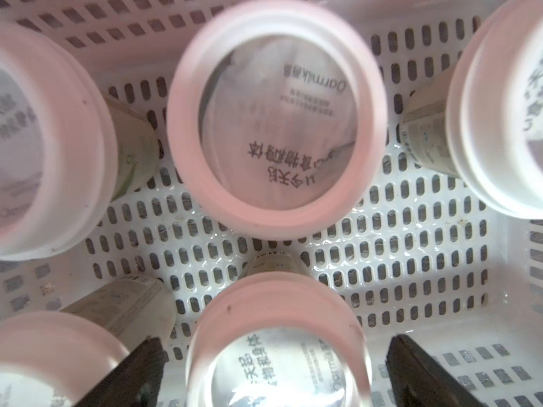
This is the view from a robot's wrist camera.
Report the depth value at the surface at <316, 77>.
7.9 cm
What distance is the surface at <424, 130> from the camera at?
12.0 cm
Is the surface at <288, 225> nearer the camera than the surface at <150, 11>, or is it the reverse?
the surface at <288, 225>
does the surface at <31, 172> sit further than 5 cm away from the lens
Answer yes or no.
yes
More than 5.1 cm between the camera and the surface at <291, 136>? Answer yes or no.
yes
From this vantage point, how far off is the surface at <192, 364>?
9.1 cm
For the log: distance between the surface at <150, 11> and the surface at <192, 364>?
14.2 cm
